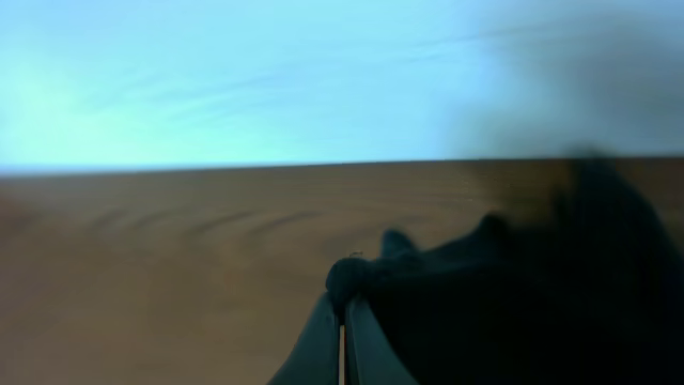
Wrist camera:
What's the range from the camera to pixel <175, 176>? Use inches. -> 20.5 in
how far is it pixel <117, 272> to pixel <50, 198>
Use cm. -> 27.7 cm
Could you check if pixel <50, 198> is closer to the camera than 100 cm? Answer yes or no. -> Yes
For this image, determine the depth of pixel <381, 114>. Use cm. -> 33.3 cm
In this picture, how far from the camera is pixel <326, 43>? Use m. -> 0.270 m
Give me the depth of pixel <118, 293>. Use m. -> 0.453 m
